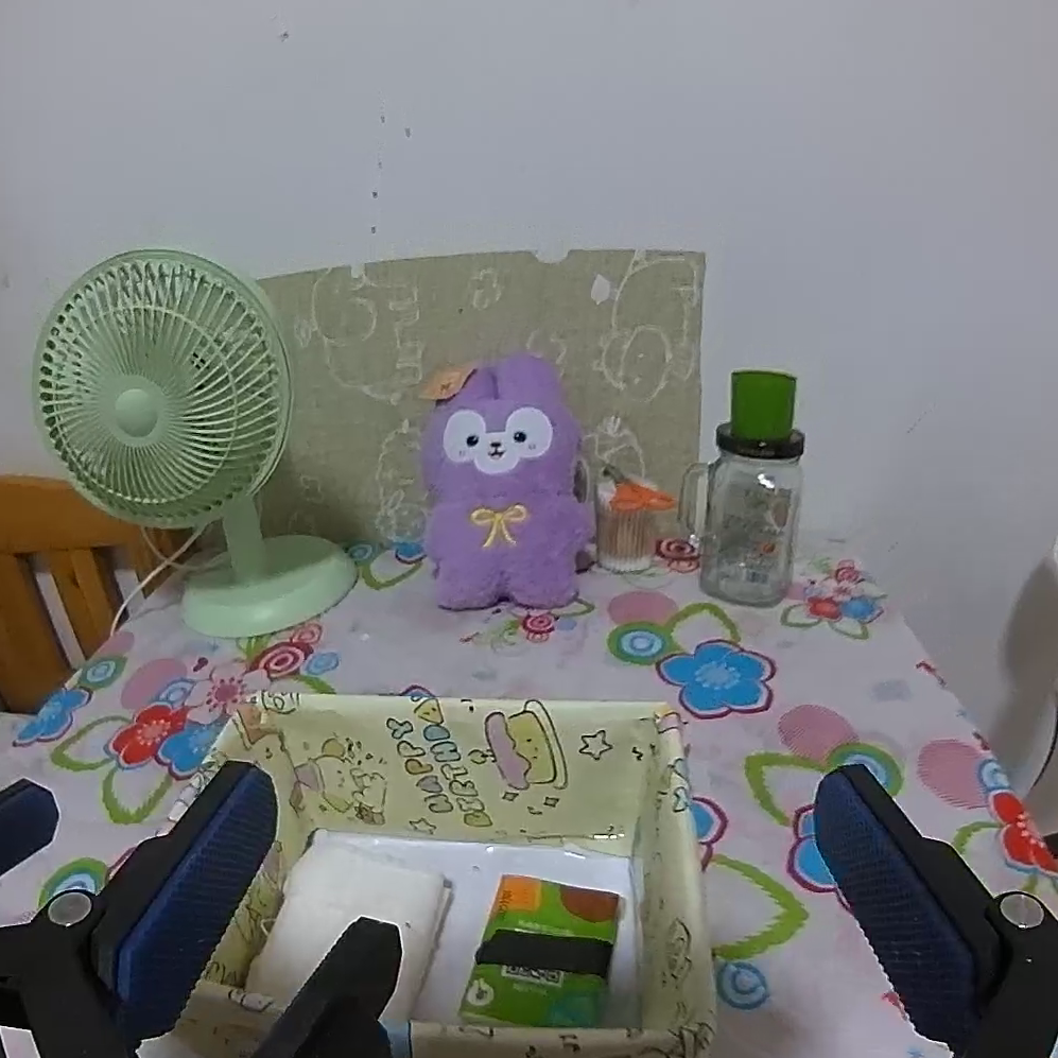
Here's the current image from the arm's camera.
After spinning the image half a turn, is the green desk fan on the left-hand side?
no
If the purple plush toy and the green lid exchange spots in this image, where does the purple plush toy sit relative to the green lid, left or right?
right
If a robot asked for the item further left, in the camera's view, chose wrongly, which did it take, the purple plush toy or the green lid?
the green lid
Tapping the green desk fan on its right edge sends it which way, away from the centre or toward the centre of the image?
away from the centre
